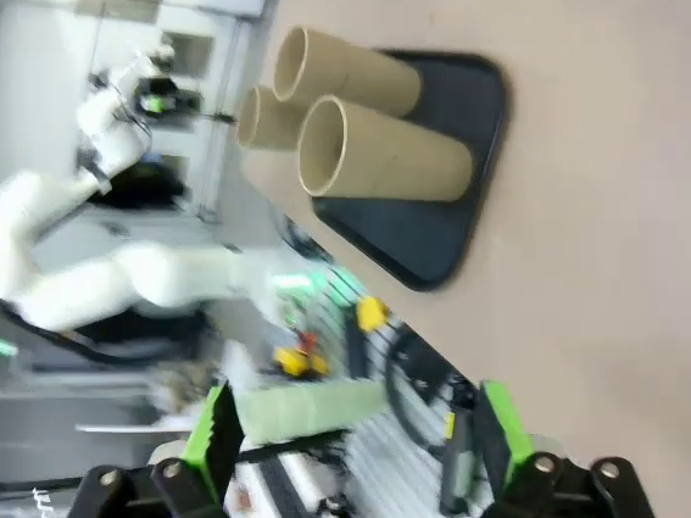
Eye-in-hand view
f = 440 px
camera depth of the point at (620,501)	2.9 inches
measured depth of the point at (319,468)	35.0 inches
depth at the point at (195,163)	159.4 inches
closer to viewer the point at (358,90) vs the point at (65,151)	The point at (358,90)
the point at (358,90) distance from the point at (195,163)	155.5 inches
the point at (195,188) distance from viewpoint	162.4 inches
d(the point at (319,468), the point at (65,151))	146.8 inches
